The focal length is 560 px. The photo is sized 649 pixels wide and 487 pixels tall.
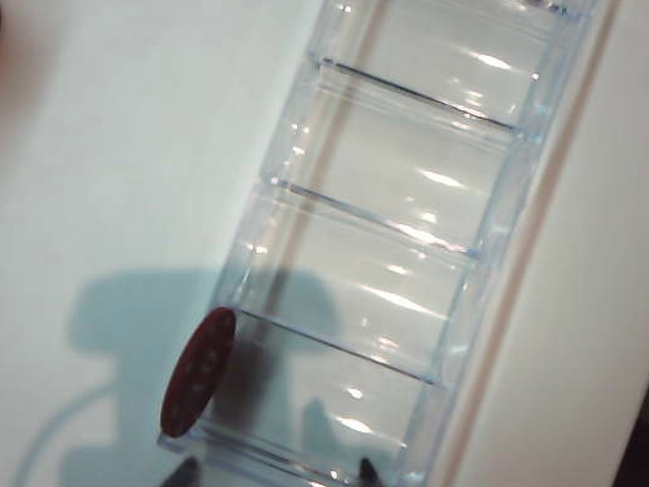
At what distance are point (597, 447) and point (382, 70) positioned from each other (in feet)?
0.461

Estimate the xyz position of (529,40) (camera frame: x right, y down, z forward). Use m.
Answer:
(0.068, -0.068, 0.189)

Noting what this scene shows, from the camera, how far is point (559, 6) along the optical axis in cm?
18.9

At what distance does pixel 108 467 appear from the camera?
7.18 inches

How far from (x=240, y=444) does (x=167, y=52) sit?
132 mm

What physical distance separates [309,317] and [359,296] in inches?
0.71

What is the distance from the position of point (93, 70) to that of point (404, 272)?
0.407ft

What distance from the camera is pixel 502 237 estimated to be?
18.4 centimetres

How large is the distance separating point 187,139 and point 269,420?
97 mm

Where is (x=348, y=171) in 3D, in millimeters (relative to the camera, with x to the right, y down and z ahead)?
(8, -24, 187)

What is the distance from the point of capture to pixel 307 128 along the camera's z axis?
0.619ft

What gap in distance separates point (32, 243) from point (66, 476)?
0.077 meters

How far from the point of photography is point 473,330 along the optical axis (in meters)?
0.181

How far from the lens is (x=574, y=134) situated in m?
0.186

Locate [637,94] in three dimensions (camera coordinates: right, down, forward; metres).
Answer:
(0.103, -0.049, 0.186)

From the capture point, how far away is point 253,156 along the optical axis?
188 mm

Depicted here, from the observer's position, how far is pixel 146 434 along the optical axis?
18.3 centimetres

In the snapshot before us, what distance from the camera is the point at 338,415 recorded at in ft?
0.591
